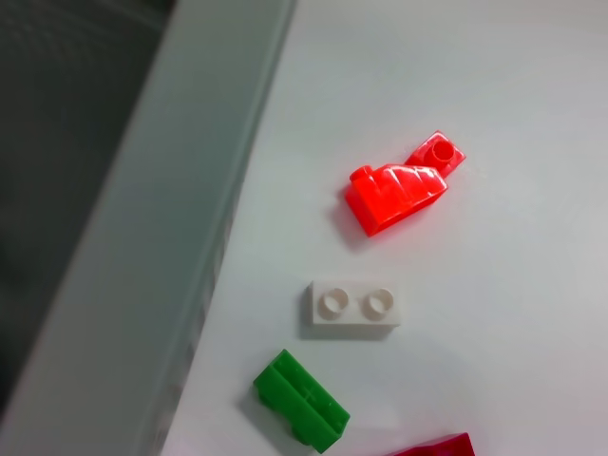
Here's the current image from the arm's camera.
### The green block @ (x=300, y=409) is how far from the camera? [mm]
around 187 millimetres

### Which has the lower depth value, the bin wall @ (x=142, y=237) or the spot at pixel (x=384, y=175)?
the bin wall @ (x=142, y=237)

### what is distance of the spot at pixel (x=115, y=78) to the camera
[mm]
around 223 millimetres

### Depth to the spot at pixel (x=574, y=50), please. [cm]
around 25.8 centimetres

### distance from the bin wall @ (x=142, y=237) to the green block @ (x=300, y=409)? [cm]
around 15.0 centimetres

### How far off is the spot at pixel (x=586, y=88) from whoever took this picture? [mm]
around 253 millimetres

